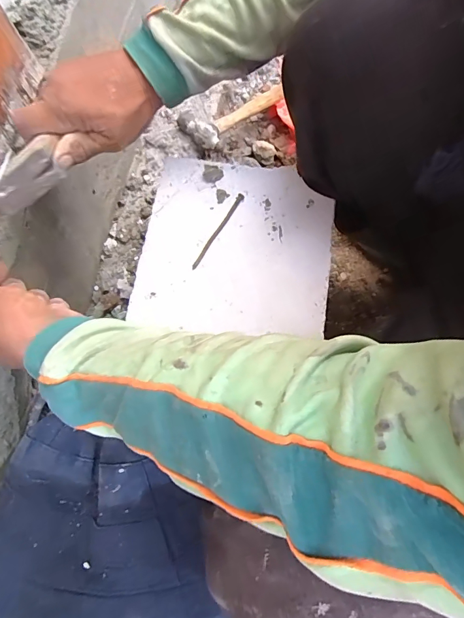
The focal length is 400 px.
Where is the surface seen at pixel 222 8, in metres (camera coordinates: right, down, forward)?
(-0.008, -0.252, 0.335)

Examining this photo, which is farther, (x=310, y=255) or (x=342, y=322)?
(x=342, y=322)

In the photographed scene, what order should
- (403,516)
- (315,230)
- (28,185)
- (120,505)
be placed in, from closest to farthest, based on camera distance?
(403,516), (28,185), (120,505), (315,230)

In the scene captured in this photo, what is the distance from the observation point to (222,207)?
0.436 m

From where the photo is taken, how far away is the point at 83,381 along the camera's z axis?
23.8 centimetres

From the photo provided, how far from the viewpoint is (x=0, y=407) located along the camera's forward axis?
42.5cm

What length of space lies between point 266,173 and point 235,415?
348 mm

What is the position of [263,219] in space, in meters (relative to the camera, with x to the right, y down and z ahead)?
(0.034, -0.097, 0.431)

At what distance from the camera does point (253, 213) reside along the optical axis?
432 mm

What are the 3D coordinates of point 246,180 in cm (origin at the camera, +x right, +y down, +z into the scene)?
(1.6, -14.3, 44.4)

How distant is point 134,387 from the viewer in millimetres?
205

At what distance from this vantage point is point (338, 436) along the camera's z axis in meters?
0.138

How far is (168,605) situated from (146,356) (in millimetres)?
214

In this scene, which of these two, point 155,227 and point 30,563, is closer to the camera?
point 30,563

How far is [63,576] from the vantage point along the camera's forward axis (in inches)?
12.40

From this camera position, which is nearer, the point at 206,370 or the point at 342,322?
the point at 206,370

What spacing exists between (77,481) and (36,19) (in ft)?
1.481

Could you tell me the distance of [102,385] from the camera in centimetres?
22.7

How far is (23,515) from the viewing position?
333mm

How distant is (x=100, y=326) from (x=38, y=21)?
13.88 inches

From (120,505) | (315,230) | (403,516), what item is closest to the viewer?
(403,516)

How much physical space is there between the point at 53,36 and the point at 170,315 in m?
0.319

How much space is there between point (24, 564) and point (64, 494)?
58 mm
